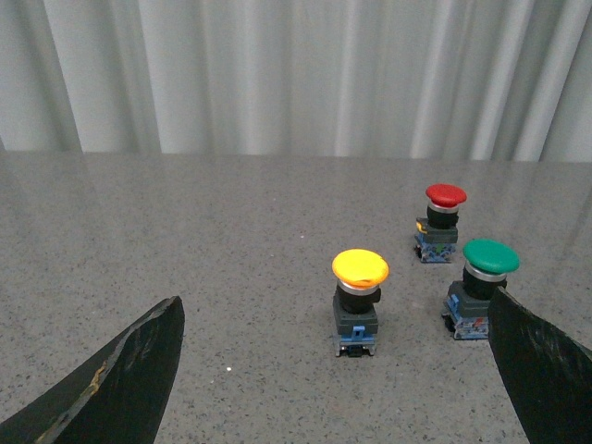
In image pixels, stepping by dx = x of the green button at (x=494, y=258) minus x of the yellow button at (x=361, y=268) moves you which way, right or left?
Right.
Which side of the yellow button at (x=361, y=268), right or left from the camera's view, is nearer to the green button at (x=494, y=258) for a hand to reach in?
Right.
